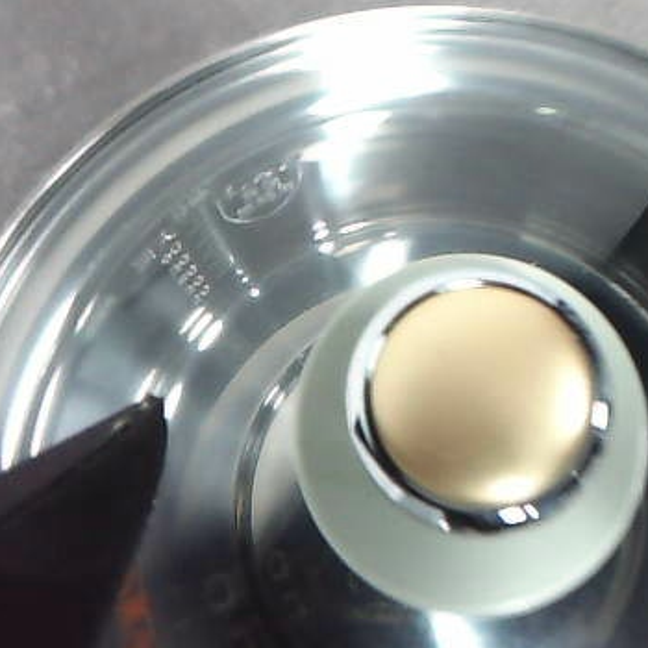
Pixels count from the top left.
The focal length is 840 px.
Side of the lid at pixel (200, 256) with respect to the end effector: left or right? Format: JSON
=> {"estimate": "left"}
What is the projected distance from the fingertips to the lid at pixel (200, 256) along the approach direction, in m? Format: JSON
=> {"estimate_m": 0.112}
